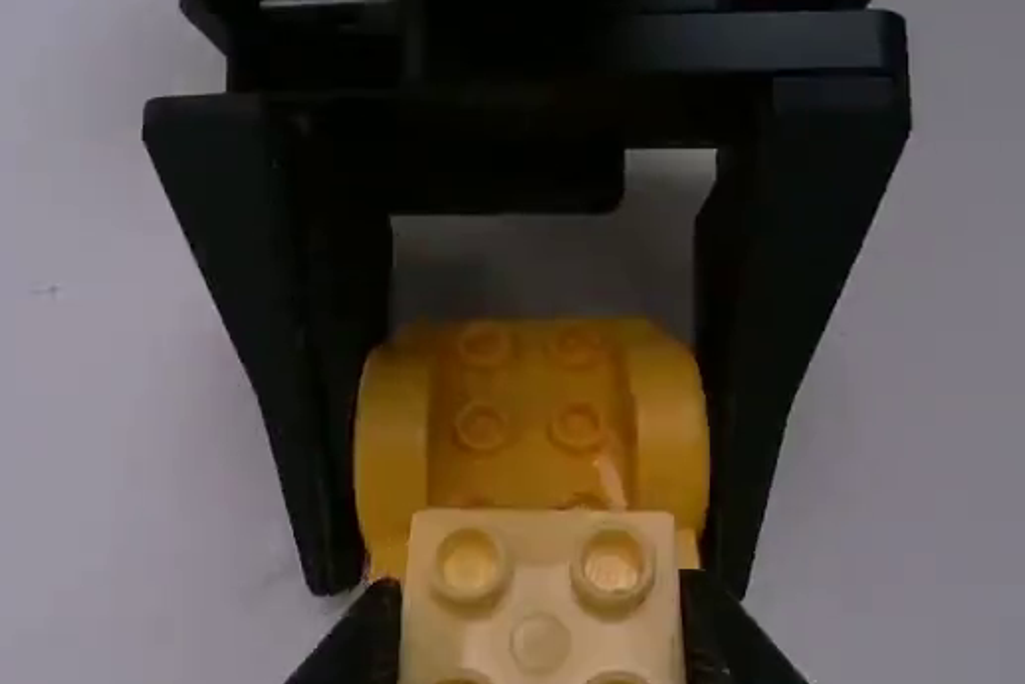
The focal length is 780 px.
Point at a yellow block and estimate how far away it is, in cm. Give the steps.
Location: (508, 415)
Endpoints: (356, 453), (706, 439)
Apparent span = √((706 − 356)² + (453 − 439)²) = 350 px
Actual span ≈ 5.2 cm
Depth = focal length × actual span ÷ apparent span = 780 × 5.2 ÷ 350 = 11.6 cm
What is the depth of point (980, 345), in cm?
16.7
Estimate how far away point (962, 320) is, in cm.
17.1
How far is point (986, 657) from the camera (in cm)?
13.2
